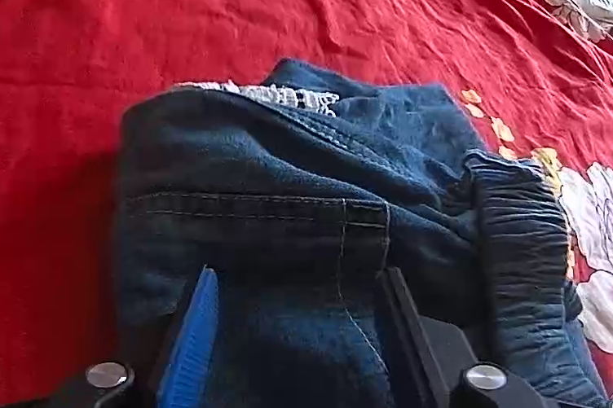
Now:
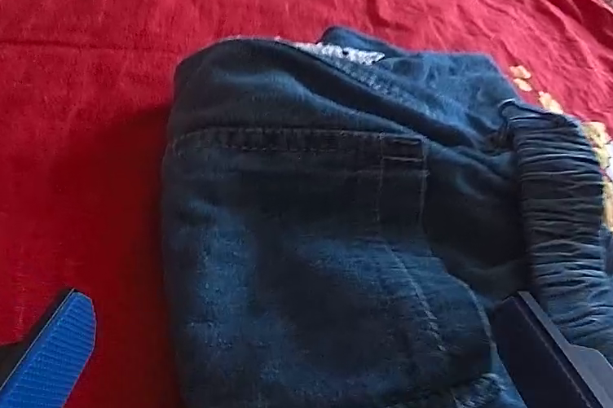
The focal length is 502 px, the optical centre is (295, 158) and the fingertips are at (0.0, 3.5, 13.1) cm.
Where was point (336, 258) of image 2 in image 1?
[300, 333]
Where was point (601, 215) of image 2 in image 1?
[563, 274]
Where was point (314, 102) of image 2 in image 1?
[272, 165]
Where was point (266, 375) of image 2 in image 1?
out of view
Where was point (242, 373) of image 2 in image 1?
out of view
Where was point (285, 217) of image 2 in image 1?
[245, 288]
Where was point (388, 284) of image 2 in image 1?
[354, 361]
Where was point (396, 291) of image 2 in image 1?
[363, 369]
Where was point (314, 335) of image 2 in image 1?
out of view
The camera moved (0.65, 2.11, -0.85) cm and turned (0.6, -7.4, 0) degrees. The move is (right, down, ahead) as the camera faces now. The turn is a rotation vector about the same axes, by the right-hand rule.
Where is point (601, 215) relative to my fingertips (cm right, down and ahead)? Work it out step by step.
Same point in image 1: (563, 274)
Lens distortion: too large to triangulate
Estimated depth ~ 14.2 cm
Right of the camera ~ 10.1 cm
Down from the camera ~ 1.9 cm
From the fingertips = (right, down, depth) - fingertips = (10.1, 1.9, 14.2) - (0.0, 3.5, 13.1) = (10.1, -1.6, 1.1) cm
Between the fingers? no
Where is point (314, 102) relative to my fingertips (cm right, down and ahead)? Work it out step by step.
Same point in image 1: (272, 165)
Lens distortion: small
Corrected for the turn = (272, 165) rotated by (-0.6, 7.4, 0) degrees = (337, 170)
Parallax in y = 170 - 102 = 68 px
Pixels from centre = 170 - 158 = 12 px
Depth = (focal length * move down - pixels from centre * move ahead) / parallax = (502 * 2.11 - 12 * (-0.85)) / 68 = (1059.22 - (-10.2)) / 68 = 1069.42 / 68 = 15.7 cm
Right of the camera = (x - centre x) * depth / focal length = (314 - 295) * 15.7 / 502 = 0.6 cm
Down from the camera = (y - centre y) * depth / focal length = (102 - 158) * 15.7 / 502 = -1.8 cm
From the fingertips = (right, down, depth) - fingertips = (0.6, -1.8, 15.7) - (0.0, 3.5, 13.1) = (0.6, -5.3, 2.6) cm
Between the fingers? no
